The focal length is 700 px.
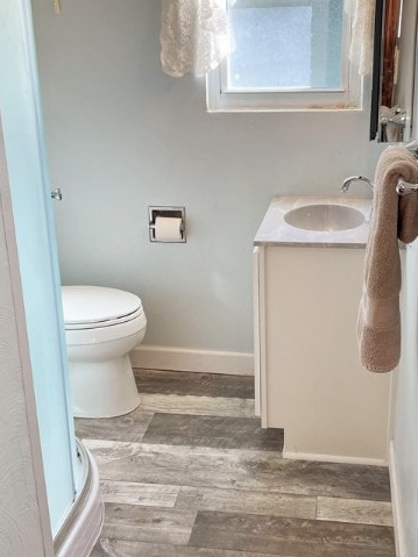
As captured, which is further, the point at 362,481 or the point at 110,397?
the point at 110,397

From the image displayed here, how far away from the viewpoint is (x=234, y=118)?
2.87 meters

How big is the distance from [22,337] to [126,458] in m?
1.21

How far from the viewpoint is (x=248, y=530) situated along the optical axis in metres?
2.23

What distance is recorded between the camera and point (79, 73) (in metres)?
2.95

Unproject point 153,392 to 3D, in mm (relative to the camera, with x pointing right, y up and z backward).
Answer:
(-244, -499, -3102)

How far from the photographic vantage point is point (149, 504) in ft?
7.81

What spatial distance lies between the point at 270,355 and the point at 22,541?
3.68ft

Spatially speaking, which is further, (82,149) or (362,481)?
(82,149)

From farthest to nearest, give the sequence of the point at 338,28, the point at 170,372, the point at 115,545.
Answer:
the point at 170,372 > the point at 338,28 > the point at 115,545

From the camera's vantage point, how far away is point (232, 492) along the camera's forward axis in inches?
95.1

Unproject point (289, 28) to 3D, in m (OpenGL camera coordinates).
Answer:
(0.32, 1.00, -2.80)

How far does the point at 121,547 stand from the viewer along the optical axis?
2.19m

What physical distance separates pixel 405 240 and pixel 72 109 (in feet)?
6.35

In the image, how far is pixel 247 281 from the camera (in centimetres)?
309

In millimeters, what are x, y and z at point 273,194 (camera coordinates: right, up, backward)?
(268, 350, -2934)

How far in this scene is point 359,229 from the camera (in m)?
2.44

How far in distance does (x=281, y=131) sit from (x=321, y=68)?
0.99 ft

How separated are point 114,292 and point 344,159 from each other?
110 cm

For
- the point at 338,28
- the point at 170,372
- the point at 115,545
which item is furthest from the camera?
the point at 170,372

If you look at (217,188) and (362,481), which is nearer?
(362,481)

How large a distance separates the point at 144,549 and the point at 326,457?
757 mm

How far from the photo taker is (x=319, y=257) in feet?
7.63
